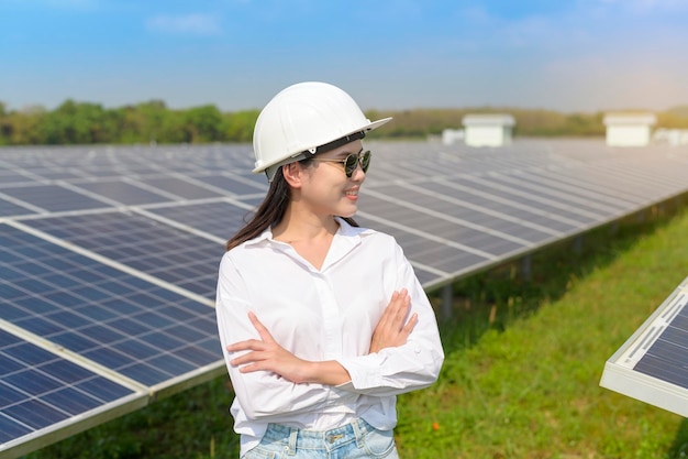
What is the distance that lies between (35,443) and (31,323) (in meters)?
1.37

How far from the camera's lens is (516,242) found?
8727 millimetres

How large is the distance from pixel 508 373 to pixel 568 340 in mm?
1409

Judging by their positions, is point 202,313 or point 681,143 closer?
point 202,313

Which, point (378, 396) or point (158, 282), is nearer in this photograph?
point (378, 396)

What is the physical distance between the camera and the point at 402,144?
112 ft

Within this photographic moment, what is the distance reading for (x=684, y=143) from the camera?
137 feet

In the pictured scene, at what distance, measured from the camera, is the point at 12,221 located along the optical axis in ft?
21.8

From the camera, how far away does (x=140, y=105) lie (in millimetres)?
74000

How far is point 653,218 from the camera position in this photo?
1966 centimetres

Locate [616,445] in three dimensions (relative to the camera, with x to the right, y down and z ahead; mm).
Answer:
(2373, 1879, 6355)

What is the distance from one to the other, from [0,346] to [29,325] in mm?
345

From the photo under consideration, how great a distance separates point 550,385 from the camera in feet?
24.7

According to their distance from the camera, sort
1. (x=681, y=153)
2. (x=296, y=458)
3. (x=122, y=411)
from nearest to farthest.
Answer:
(x=296, y=458) < (x=122, y=411) < (x=681, y=153)

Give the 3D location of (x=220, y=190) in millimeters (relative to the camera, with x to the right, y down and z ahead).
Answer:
(-1697, -528, 10000)

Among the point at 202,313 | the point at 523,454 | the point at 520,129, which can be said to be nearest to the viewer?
the point at 202,313

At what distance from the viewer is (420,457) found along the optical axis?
6207 millimetres

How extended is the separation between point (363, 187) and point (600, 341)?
432cm

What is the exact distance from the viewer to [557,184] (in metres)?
14.8

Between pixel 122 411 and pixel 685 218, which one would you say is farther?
pixel 685 218

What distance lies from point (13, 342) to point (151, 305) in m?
1.07

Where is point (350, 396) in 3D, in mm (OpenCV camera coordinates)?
(21, 592, 2582)

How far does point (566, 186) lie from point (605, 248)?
190 centimetres
